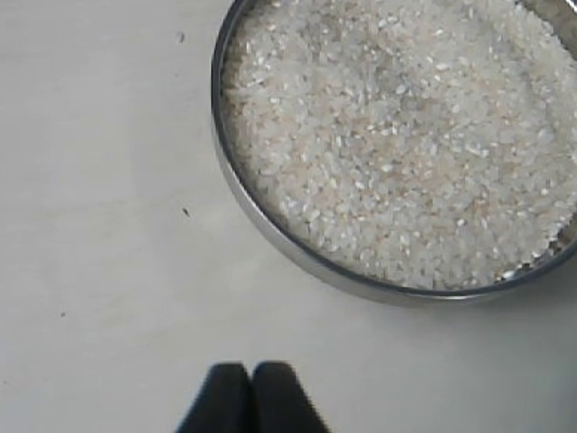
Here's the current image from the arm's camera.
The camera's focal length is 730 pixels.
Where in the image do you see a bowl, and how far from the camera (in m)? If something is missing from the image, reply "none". column 232, row 161, 0.22 m
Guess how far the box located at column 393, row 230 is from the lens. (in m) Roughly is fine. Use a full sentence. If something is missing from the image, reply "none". none
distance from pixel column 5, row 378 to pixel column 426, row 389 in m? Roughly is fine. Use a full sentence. The 3D distance between pixel column 5, row 378 and pixel column 426, row 389 comes to 0.15 m.
